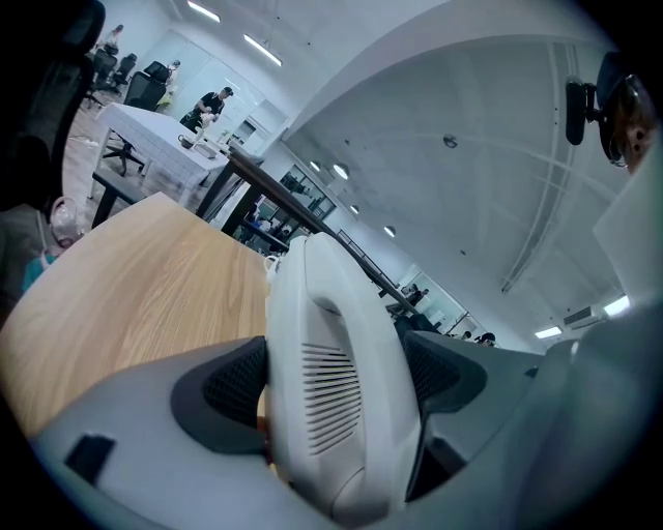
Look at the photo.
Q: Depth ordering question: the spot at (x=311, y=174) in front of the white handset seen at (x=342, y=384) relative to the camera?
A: no
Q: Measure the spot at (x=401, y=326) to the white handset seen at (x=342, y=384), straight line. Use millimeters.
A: around 1551 millimeters
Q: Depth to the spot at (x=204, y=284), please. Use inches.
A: around 12.5 inches
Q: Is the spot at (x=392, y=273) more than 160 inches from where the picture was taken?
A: yes
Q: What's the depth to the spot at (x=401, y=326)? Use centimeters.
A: around 137.1 centimeters
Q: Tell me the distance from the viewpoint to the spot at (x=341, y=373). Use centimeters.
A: around 8.1 centimeters
